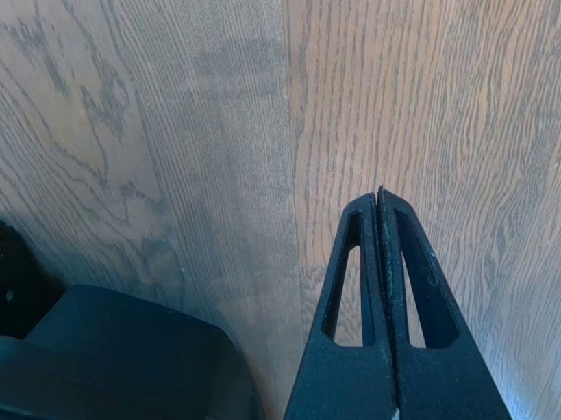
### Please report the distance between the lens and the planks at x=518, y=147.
0.398 metres

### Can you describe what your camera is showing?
A pair of dark gripper fingers with cut-out slots is held together over a wood-grained surface, with a smooth dark object at the lower left.

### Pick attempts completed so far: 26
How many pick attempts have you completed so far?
You have completed 26 pick attempts so far.

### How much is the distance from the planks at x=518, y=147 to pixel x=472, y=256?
0.144 metres

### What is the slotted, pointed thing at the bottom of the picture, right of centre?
It is your gripper, with its two fingers closed together.

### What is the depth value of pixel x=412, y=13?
0.335 metres

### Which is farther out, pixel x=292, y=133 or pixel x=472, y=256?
pixel x=472, y=256

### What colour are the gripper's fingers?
Black

